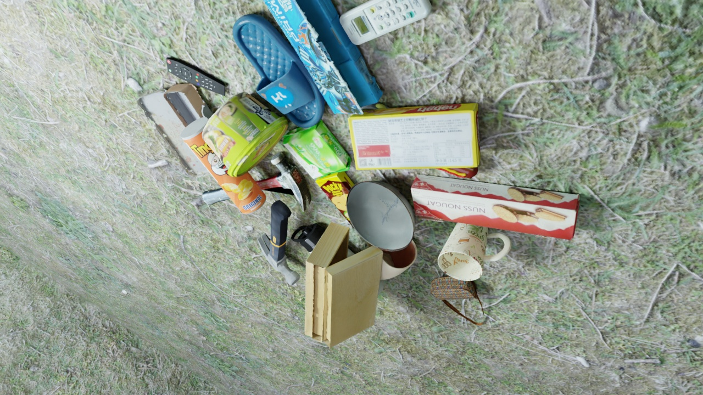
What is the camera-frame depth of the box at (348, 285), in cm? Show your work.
Edges: (347, 227), (330, 346)
True span across the line of sight ~ 25.5 cm
Span in pixels = sqrt((347 - 330)**2 + (346 - 227)**2) = 120 px
Focal length ~ 500 px
Depth = focal length * true span / span in pixels = 500 * 25.5 / 120 = 106.2 cm
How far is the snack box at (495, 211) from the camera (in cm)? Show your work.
Edges: (411, 194), (577, 217)
True span across the line of sight ~ 28.7 cm
Span in pixels = sqrt((577 - 411)**2 + (217 - 194)**2) = 168 px
Depth = focal length * true span / span in pixels = 500 * 28.7 / 168 = 85.4 cm
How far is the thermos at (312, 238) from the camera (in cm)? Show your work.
Edges: (297, 228), (383, 286)
True span across the line of sight ~ 24.3 cm
Span in pixels = sqrt((383 - 297)**2 + (286 - 228)**2) = 104 px
Depth = focal length * true span / span in pixels = 500 * 24.3 / 104 = 116.8 cm
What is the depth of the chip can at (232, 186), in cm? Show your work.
Edges: (190, 123), (257, 210)
True span across the line of sight ~ 22.1 cm
Span in pixels = sqrt((257 - 190)**2 + (210 - 123)**2) = 110 px
Depth = focal length * true span / span in pixels = 500 * 22.1 / 110 = 100.5 cm
